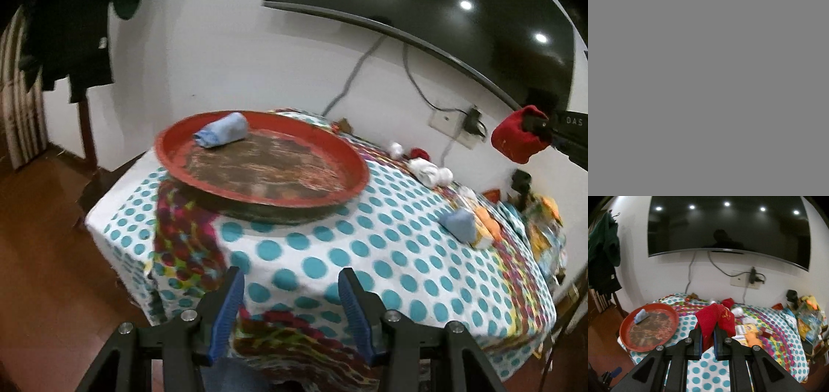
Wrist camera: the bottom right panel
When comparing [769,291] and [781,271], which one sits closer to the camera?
[781,271]

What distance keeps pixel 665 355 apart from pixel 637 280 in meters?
0.98

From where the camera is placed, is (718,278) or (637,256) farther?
(637,256)

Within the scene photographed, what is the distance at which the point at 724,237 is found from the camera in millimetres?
322

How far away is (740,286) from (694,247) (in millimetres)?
328

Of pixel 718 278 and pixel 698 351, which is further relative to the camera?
pixel 718 278

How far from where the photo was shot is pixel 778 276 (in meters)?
0.41

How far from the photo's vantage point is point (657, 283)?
66.8 centimetres

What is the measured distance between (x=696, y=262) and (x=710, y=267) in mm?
89

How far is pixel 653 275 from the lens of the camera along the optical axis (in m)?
0.64

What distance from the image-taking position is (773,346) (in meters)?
0.28

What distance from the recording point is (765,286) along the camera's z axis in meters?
0.47

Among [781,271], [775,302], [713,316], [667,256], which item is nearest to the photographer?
[713,316]

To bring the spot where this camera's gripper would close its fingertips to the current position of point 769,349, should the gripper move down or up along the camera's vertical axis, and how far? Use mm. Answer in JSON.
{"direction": "down", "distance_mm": 166}

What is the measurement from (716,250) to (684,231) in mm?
182

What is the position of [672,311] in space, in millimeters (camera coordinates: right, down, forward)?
(-183, 65, 457)

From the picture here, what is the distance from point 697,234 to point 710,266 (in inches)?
8.03

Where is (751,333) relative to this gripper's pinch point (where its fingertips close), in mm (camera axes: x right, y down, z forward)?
(161, 96, 175)

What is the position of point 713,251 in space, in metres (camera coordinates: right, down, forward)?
(0.027, -0.251, 0.456)

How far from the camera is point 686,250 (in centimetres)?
39.2

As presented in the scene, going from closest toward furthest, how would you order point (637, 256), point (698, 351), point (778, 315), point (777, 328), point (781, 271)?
1. point (698, 351)
2. point (777, 328)
3. point (781, 271)
4. point (778, 315)
5. point (637, 256)

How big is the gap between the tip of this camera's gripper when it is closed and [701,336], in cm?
4.5

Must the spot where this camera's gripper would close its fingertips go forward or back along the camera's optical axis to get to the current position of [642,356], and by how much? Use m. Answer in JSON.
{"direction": "forward", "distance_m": 0.103}

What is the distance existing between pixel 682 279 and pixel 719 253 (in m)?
0.29

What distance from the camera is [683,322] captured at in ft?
1.39

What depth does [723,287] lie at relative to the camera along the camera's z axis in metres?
0.54

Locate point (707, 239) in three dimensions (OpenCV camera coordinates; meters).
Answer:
(-0.002, -0.254, 0.345)
